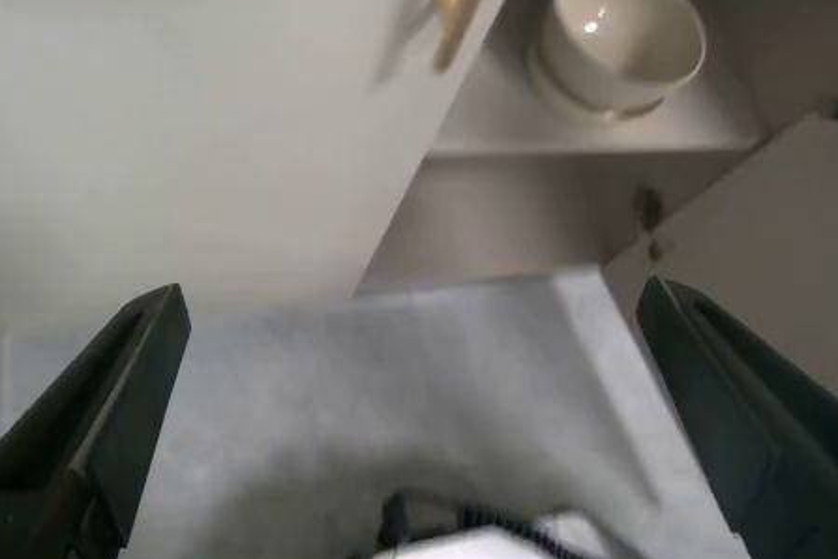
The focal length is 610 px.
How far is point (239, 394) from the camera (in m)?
0.814
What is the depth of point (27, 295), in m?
0.570
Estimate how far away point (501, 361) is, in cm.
92.1
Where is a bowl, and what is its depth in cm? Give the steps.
Position in the image: (627, 38)
Opposite edges: (533, 50), (705, 50)
Size in the image = 705 − 533 = 172 px
Actual size ≈ 14.8 cm
Distance = focal length × actual size ÷ size in the image = 610 × 14.8 ÷ 172 = 52.5 cm
